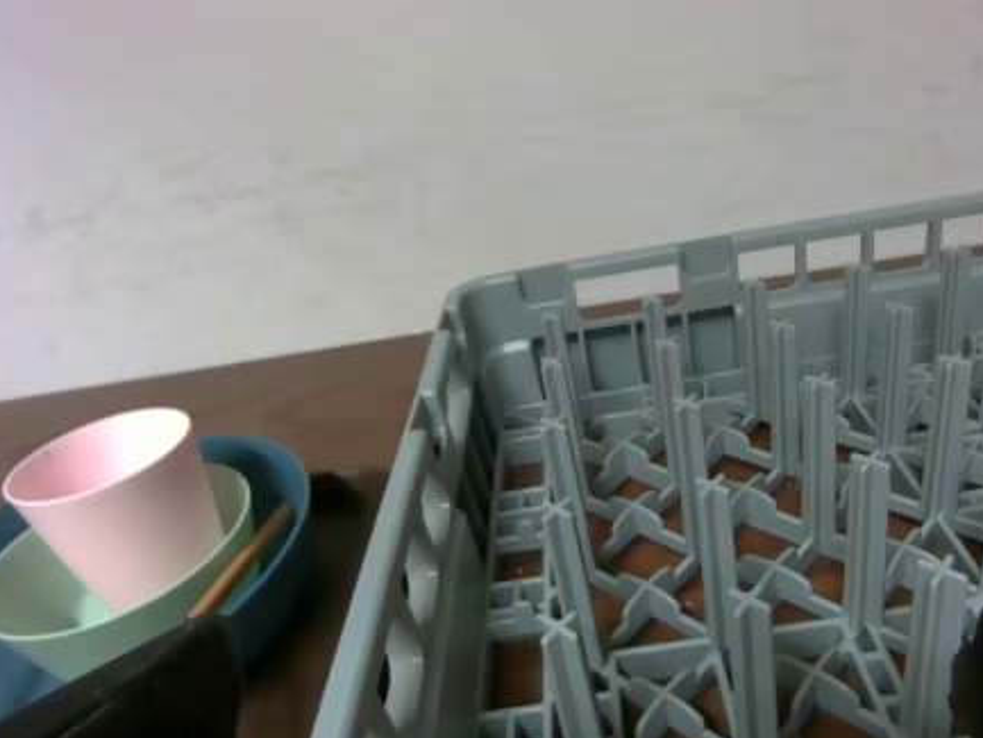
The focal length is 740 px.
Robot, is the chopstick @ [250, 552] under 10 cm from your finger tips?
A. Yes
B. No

B.

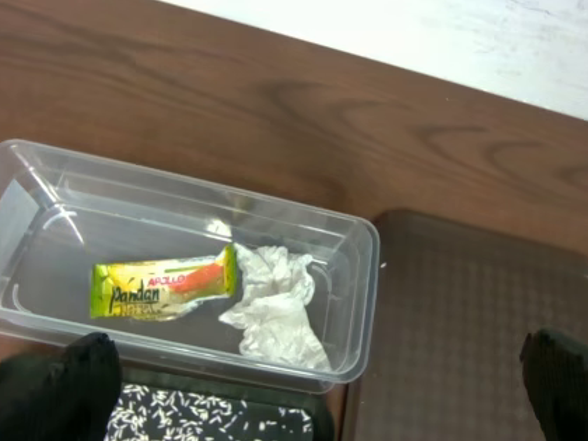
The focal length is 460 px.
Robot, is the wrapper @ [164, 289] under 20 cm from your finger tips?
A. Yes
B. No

B.

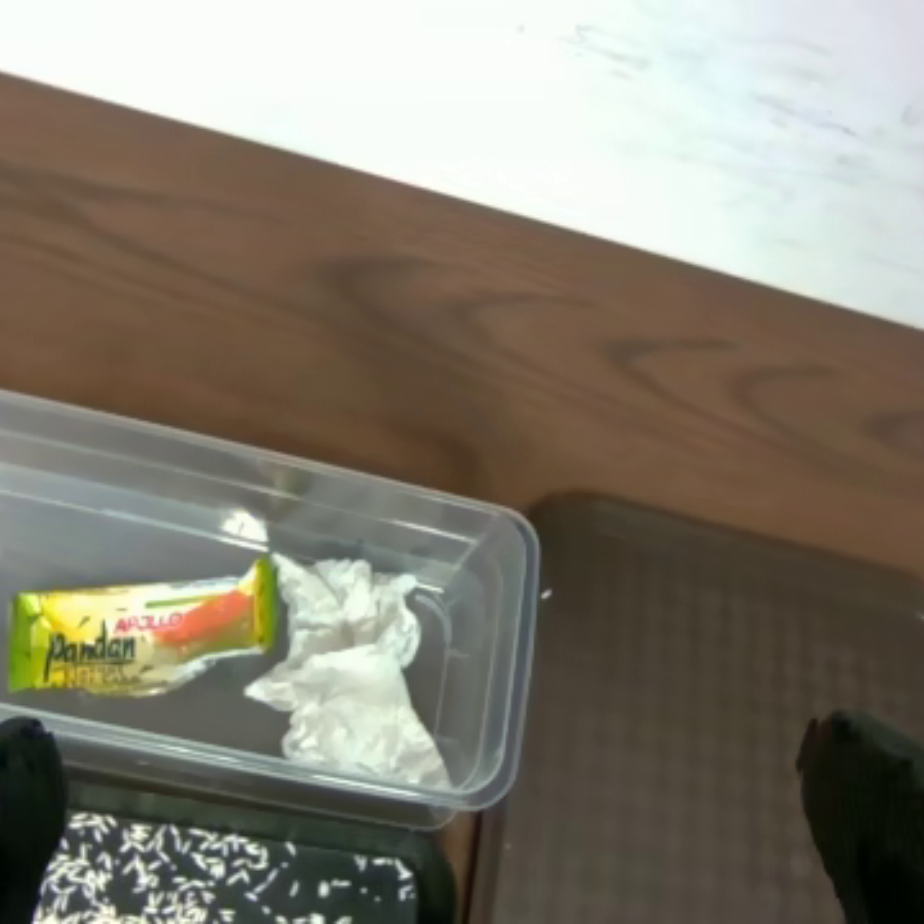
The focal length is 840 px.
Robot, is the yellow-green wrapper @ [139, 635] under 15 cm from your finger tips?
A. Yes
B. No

B.

